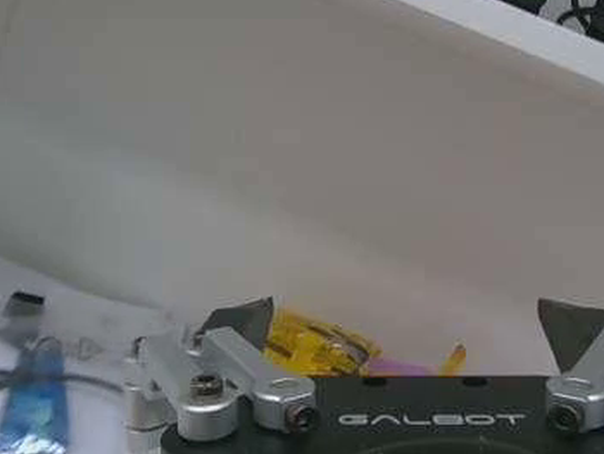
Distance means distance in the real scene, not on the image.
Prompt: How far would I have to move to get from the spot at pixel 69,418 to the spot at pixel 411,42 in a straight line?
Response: About 14.1 inches.

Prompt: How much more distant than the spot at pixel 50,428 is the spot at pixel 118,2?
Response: About 5.5 inches.

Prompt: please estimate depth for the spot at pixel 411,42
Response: About 20.8 inches.

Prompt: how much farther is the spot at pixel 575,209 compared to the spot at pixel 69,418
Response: About 4.6 inches.

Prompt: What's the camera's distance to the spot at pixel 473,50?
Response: About 17.8 inches.

